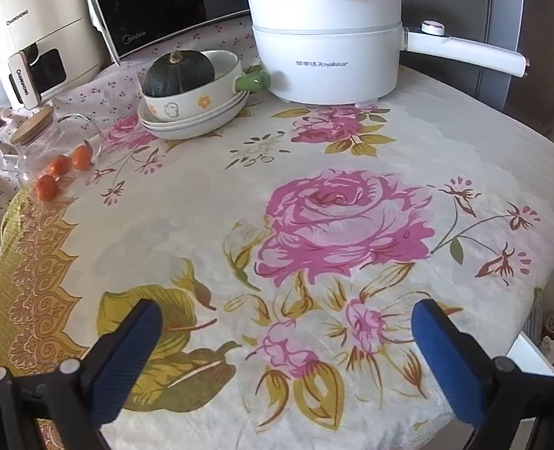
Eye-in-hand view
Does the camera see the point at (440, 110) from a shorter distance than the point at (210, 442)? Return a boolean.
False
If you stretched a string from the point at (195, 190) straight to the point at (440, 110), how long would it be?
13.9 inches
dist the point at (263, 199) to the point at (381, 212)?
4.6 inches
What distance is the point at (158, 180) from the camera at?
13.7 inches
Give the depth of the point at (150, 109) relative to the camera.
14.5 inches
